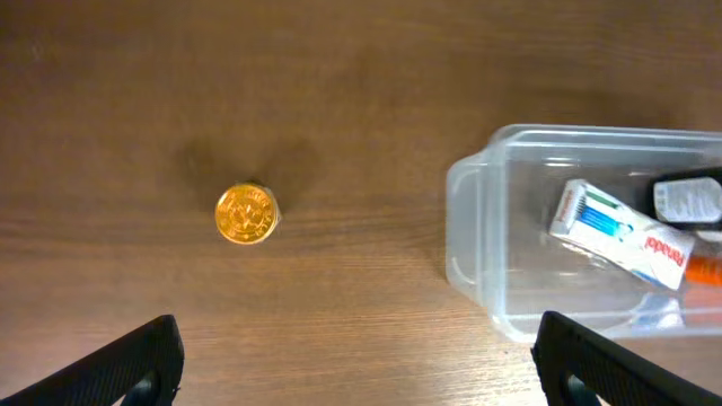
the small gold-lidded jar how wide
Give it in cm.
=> Approximately 4.1 centimetres
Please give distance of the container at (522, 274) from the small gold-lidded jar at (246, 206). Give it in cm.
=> Approximately 24.5 centimetres
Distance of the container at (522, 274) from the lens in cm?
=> Approximately 32.8 centimetres
